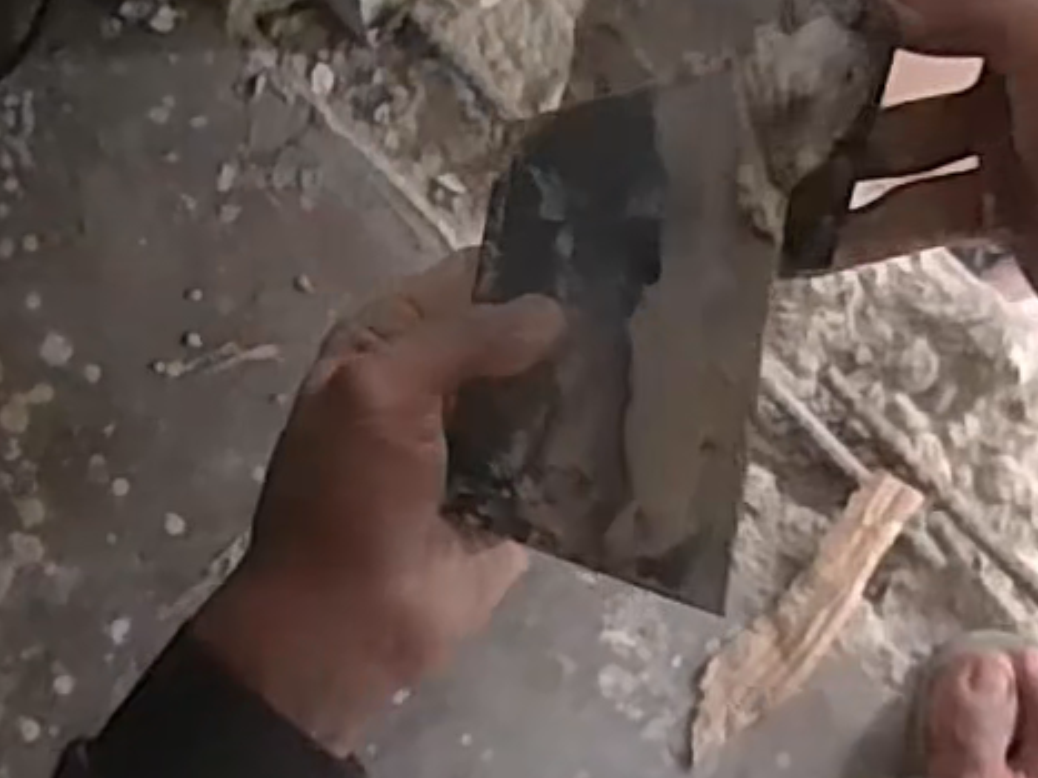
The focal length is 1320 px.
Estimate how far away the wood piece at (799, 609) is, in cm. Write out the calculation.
Edge pixels: (917, 491), (687, 757)
Real span ≈ 15.1 cm
Apparent span = √((917 - 687)² + (757 - 491)²) = 352 px
Depth = focal length · real span / apparent span = 1320 · 15.1 / 352 = 56.6 cm
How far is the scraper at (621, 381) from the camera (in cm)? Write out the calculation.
Edge pixels: (722, 71), (639, 587)
Real span ≈ 14.6 cm
Apparent span = √((722 - 639)² + (587 - 71)²) = 523 px
Depth = focal length · real span / apparent span = 1320 · 14.6 / 523 = 36.8 cm
